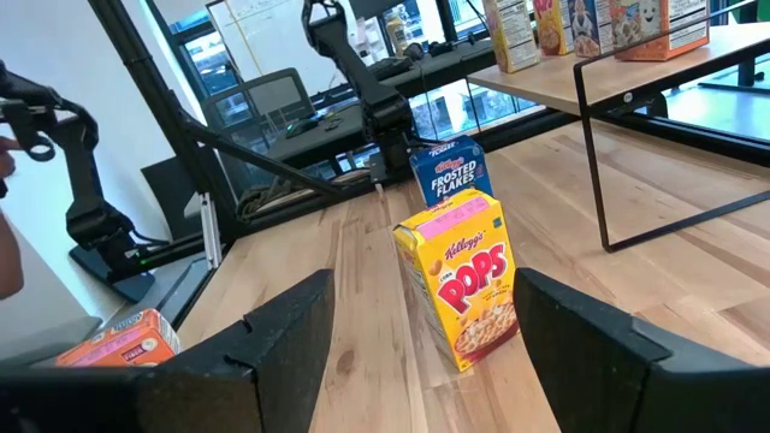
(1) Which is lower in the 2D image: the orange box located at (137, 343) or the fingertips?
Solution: the orange box located at (137, 343)
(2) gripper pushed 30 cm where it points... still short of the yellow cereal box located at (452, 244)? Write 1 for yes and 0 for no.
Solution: 0
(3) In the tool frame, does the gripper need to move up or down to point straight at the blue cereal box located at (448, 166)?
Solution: down
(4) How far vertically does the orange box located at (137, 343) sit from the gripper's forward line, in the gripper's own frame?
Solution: 12.7 cm down
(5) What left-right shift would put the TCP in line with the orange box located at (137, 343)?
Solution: 19.4 cm to the left
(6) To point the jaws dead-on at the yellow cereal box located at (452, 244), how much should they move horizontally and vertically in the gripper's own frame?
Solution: 3.1 cm to the right / 5.8 cm down
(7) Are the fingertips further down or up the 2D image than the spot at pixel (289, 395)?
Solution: up
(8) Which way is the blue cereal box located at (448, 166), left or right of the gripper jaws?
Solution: right
